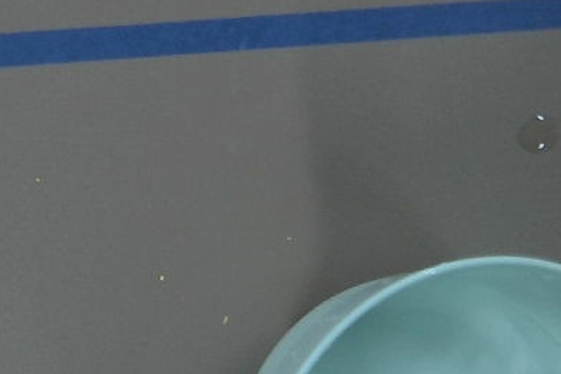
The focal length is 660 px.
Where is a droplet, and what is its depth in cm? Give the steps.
Position in the image: (540, 136)
Opposite edges: (518, 133), (557, 133)
Apparent size = 557 - 518 = 39 px
True size ≈ 1.2 cm
Depth = focal length * true size / apparent size = 660 * 1.2 / 39 = 20.3 cm
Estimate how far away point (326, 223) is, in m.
0.21
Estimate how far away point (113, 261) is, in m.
0.20
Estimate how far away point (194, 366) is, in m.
0.20
